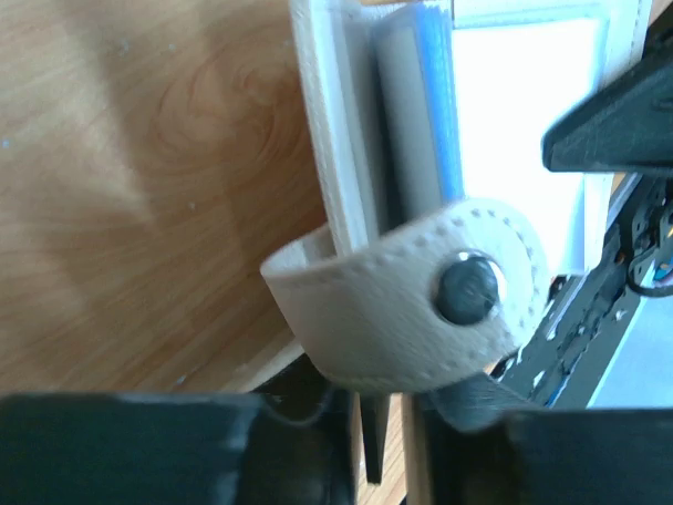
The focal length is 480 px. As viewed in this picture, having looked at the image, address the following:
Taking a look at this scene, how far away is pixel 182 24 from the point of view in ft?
0.35

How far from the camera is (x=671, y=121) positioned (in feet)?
0.45

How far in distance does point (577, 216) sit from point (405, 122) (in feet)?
0.34

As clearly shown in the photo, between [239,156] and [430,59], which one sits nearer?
[430,59]

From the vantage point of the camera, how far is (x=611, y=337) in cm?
33.0

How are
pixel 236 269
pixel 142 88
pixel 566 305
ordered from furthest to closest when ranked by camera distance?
1. pixel 566 305
2. pixel 236 269
3. pixel 142 88

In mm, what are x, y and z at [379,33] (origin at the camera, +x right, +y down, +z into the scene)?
(9, -43, 93)

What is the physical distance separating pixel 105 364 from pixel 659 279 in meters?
0.44

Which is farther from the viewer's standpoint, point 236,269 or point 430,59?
point 236,269

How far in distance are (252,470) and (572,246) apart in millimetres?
168

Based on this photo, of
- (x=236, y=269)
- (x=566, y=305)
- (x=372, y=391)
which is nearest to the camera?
(x=372, y=391)

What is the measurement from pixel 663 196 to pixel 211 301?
361 mm

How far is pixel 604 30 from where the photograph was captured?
135 mm

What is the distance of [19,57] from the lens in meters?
0.09

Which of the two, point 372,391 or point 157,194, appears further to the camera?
point 157,194

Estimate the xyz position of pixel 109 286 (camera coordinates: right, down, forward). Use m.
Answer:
(-0.048, 0.007, 0.107)

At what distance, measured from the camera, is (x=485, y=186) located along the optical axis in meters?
0.16

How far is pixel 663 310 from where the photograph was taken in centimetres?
42.9

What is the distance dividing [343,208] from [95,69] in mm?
57

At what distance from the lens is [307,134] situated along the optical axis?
133mm

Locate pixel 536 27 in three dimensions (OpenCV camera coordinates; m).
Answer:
(0.059, -0.066, 0.134)

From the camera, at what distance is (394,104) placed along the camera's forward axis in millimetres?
93

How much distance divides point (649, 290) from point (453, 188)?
28.4cm
